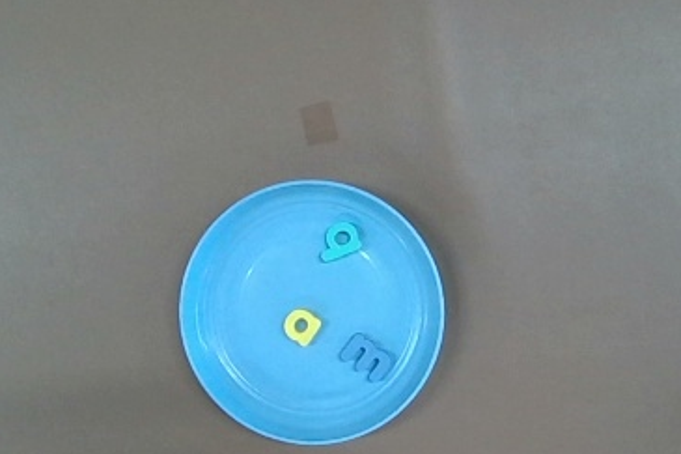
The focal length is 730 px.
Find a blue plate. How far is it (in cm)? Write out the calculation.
Pixel: (310, 292)
Edges: (180, 312), (443, 312)
Span in pixels = 443 - 180 = 263 px
True span ≈ 19.6 cm
Depth = focal length × true span / span in pixels = 730 × 19.6 / 263 = 54.4 cm
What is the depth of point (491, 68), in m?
0.542
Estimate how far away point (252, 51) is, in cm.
54.5
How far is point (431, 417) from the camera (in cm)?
56.7
